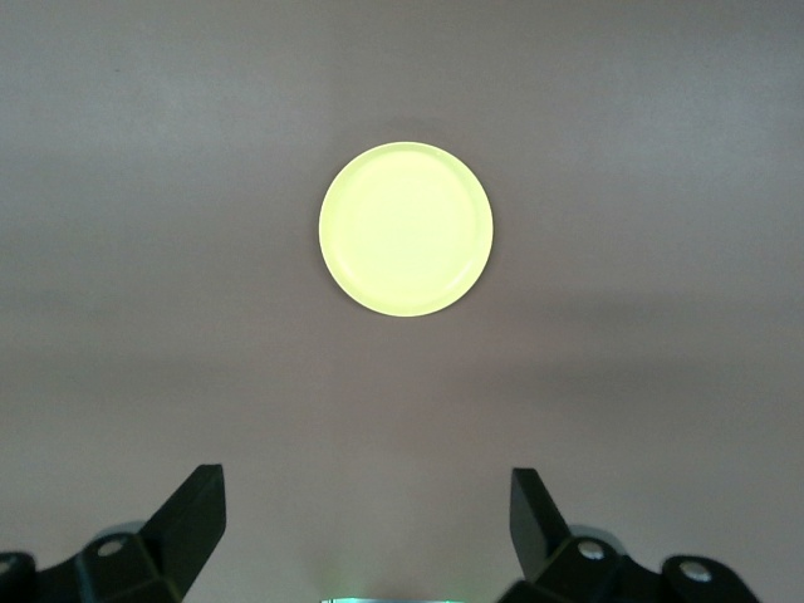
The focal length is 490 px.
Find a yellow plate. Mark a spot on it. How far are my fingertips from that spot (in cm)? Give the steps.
Where the fingertips would meet: at (373, 480), depth ≈ 16.4 cm
Yellow plate: at (406, 226), depth ≈ 53.0 cm
Ahead = object depth − fingertip depth = 53.0 − 16.4 = 36.6 cm
Right of the fingertips ≈ 1.2 cm
Down from the fingertips ≈ -14.3 cm
Distance = √(ahead² + right² + down²) = √(36.6² + 1.2² + (-14.3)²) = 39.3 cm
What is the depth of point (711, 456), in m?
0.59
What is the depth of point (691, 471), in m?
0.59
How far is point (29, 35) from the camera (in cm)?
49.8
